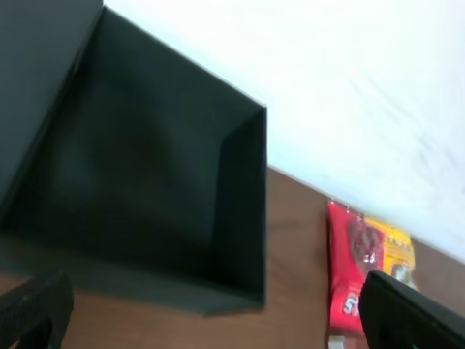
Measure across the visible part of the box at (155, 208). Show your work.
Real size ≈ 21.2 cm
Opposite edges: (113, 293), (219, 80)
Apparent size = √((219 − 113)² + (293 − 80)²) = 238 px
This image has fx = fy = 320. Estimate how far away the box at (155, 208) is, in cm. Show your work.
Depth = focal length × real size / apparent size = 320 × 21.2 / 238 = 28.5 cm
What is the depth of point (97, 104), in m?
0.303
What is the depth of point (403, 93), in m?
0.330
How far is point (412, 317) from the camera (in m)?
0.070
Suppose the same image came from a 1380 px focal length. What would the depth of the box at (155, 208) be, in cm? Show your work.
Depth = focal length × real size / apparent size = 1380 × 21.2 / 238 = 122.9 cm
